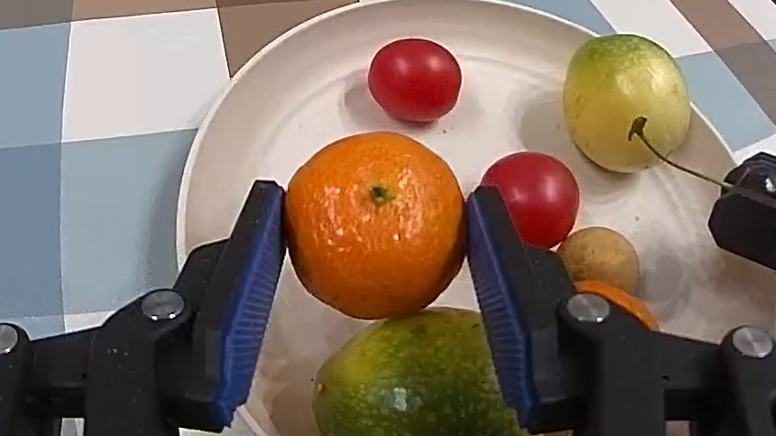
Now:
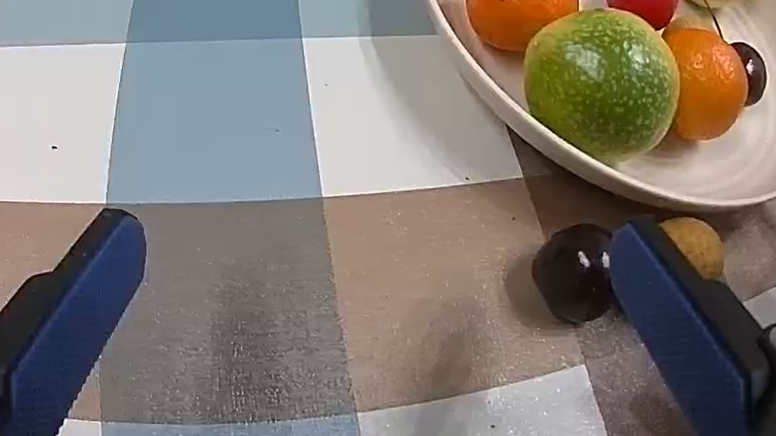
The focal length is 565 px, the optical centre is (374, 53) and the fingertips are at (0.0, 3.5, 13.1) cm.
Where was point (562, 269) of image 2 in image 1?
out of view
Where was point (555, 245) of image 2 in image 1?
out of view
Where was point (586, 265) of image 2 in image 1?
out of view
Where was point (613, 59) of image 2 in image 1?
[445, 399]
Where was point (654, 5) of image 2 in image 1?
[541, 216]
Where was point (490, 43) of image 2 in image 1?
[310, 287]
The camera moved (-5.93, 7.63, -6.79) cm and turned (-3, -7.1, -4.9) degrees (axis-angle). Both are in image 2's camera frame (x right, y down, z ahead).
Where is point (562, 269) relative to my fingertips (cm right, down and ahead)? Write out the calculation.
In image 1: out of view, so can't triangulate
Depth by eye: about 15.9 cm
Right of the camera: about 5.8 cm
Down from the camera: about 6.7 cm
From the fingertips = (right, down, depth) - fingertips = (5.8, 6.7, 15.9) - (0.0, 3.5, 13.1) = (5.8, 3.2, 2.8) cm
Would the fingertips close on that exact spot? no
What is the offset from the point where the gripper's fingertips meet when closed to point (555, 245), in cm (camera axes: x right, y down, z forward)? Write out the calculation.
In image 1: out of view, so can't triangulate
Depth by eye: about 16.5 cm
Right of the camera: about 5.7 cm
Down from the camera: about 6.1 cm
From the fingertips = (right, down, depth) - fingertips = (5.7, 6.1, 16.5) - (0.0, 3.5, 13.1) = (5.7, 2.6, 3.4) cm
Would the fingertips close on that exact spot? no
